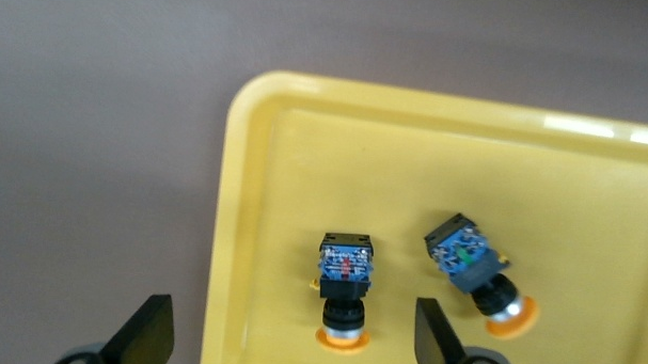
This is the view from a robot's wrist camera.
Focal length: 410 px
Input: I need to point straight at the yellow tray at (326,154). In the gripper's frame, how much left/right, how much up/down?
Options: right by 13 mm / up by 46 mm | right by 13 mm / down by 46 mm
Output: right by 13 mm / up by 46 mm
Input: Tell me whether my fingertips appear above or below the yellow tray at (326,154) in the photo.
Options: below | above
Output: below
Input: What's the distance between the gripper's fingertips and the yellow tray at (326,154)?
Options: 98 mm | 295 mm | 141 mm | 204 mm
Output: 141 mm
